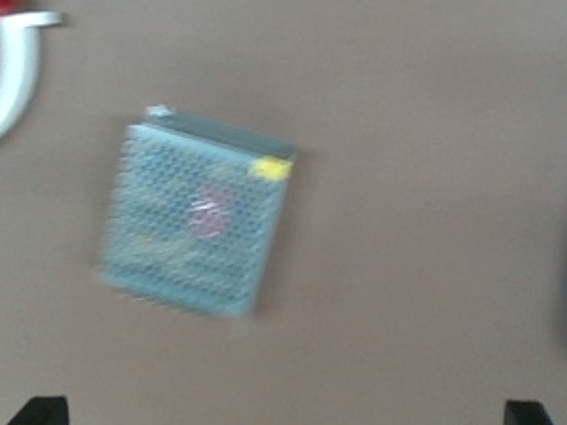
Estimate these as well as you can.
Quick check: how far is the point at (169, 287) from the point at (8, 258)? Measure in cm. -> 12.4 cm
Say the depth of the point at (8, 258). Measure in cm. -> 53.8 cm
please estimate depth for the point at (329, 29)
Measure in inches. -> 18.6 in
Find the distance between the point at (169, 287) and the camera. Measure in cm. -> 50.6 cm
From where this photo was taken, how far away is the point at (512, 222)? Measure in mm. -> 500 mm
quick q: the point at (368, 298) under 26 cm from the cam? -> Nope
